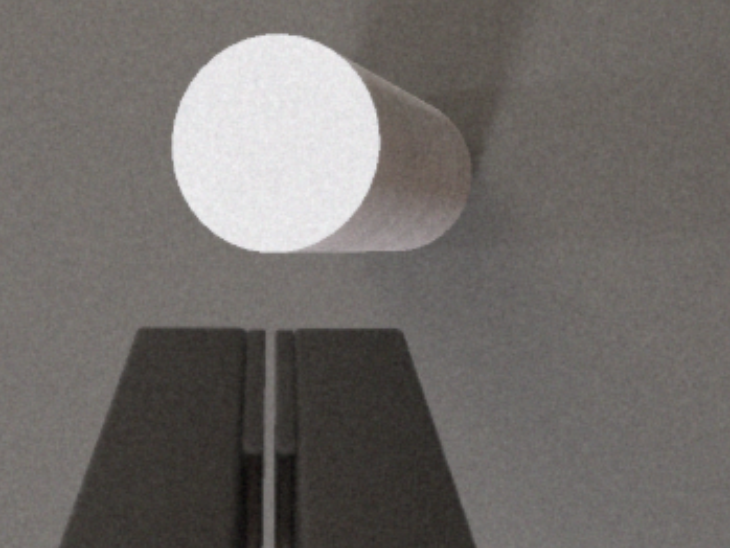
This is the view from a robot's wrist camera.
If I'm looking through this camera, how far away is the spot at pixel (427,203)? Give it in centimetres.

It's roughly 19.9 cm from the lens.

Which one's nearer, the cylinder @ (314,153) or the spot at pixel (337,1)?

The cylinder @ (314,153) is nearer the lens.

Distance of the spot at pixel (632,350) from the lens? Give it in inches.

Around 8.8 in.

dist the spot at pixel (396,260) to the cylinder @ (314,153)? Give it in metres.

Close to 0.075 m.

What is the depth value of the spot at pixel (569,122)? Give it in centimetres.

22.6 cm or so.

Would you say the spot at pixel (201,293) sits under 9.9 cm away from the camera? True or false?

false

